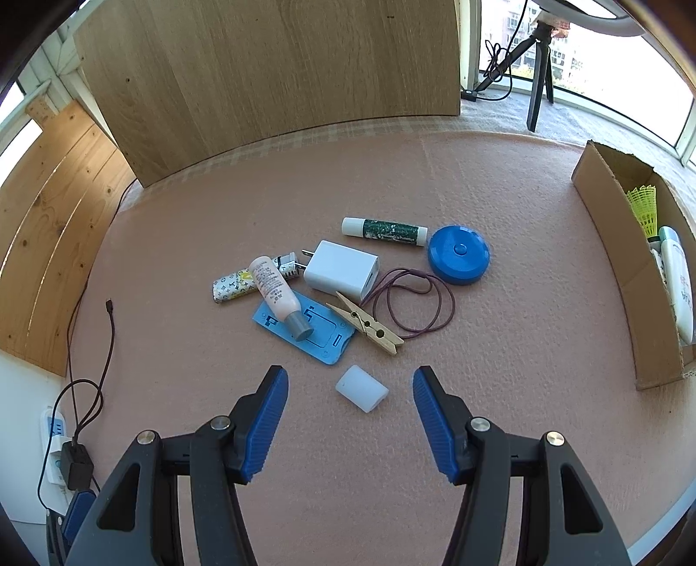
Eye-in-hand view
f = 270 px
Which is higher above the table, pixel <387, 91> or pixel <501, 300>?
Pixel <387, 91> is higher.
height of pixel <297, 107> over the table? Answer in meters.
Its height is 0.035 metres.
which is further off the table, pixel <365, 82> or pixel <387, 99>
Pixel <365, 82> is higher.
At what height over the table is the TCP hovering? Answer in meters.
I'd estimate 0.055 metres.
